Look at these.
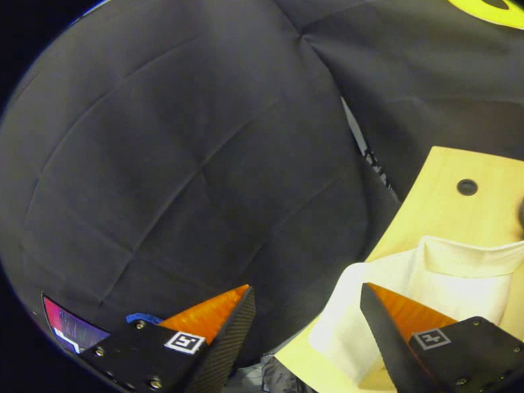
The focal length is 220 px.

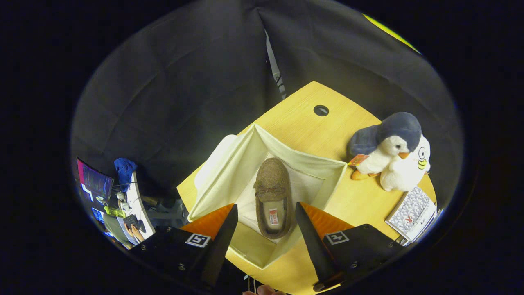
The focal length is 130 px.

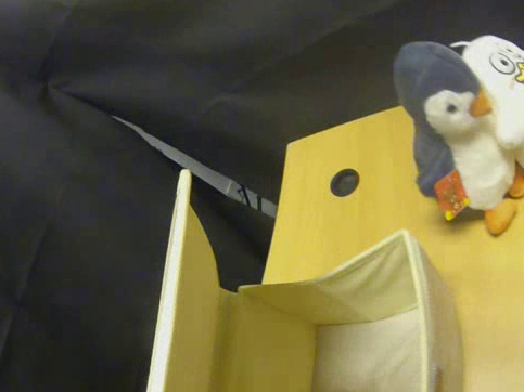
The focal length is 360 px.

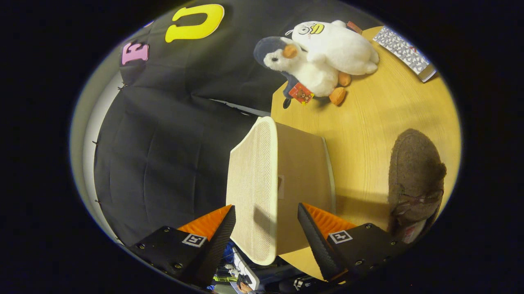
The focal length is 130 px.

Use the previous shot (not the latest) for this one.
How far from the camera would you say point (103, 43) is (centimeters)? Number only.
60.8
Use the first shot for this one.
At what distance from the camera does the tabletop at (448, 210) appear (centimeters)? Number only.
35.1
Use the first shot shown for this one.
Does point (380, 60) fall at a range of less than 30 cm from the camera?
no
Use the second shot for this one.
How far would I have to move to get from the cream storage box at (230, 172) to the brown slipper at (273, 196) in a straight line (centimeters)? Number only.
12.8
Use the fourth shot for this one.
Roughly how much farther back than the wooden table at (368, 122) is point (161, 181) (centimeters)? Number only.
43.7
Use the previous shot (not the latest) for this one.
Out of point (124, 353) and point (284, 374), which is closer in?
point (284, 374)
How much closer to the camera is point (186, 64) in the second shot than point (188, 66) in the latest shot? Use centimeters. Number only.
10.1
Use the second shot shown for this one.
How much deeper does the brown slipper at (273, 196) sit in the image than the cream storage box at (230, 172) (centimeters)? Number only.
5.2
